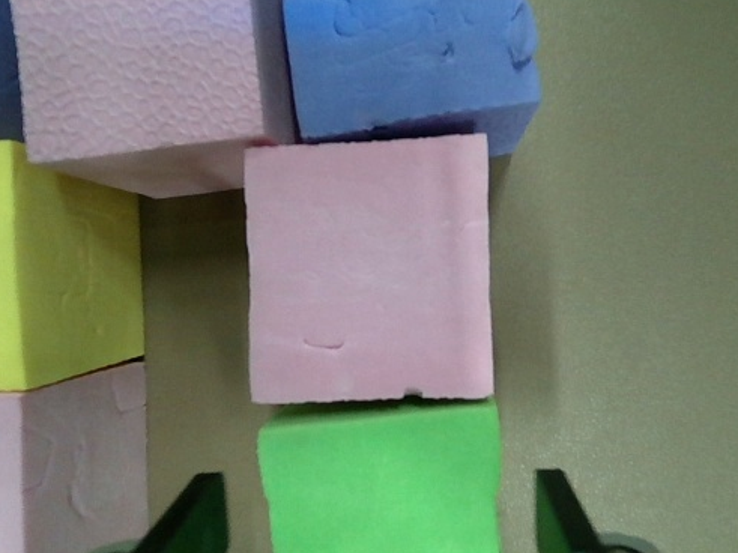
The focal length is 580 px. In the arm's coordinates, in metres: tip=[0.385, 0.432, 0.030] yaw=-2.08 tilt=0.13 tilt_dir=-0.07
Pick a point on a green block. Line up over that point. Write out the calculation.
Green block: at (382, 514)
Spot straight below the gripper: (381, 485)
Gap right in the image ≈ 0.002 m
Gap up in the image ≈ 0.002 m
Image right, in the arm's axes = (cos(yaw), sin(yaw)) = (cos(-2.08), sin(-2.08)) = (-0.487, -0.873)
Image up, in the arm's axes = (-sin(yaw), cos(yaw)) = (0.873, -0.487)
Move = gap right · image right + gap up · image up = 0.002 · (-0.487, -0.873) + 0.002 · (0.873, -0.487) = (0.001, -0.003) m
New position = tip + move = (0.385, 0.432) + (0.001, -0.003) = (0.386, 0.429) m
Distance to move = √(0.001² + (-0.003)²) = 0.003 m
Lined up before moving (within 0.02 m)? 0.003 < 0.02, so yes
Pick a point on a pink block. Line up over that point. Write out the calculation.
Pink block: at (370, 269)
Spot straight below the gripper: (381, 485)
Gap right in the image ≈ 0.000 m
Gap up in the image ≈ 0.061 m
Image right, in the arm's axes = (cos(yaw), sin(yaw)) = (cos(-2.08), sin(-2.08)) = (-0.487, -0.873)
Image up, in the arm's axes = (-sin(yaw), cos(yaw)) = (0.873, -0.487)
Move = gap right · image right + gap up · image up = 0.000 · (-0.487, -0.873) + 0.061 · (0.873, -0.487) = (0.053, -0.030) m
New position = tip + move = (0.385, 0.432) + (0.053, -0.030) = (0.438, 0.402) m
Distance to move = √(0.053² + (-0.030)²) = 0.061 m
Lined up before moving (within 0.02 m)? 0.061 ≥ 0.02, so no
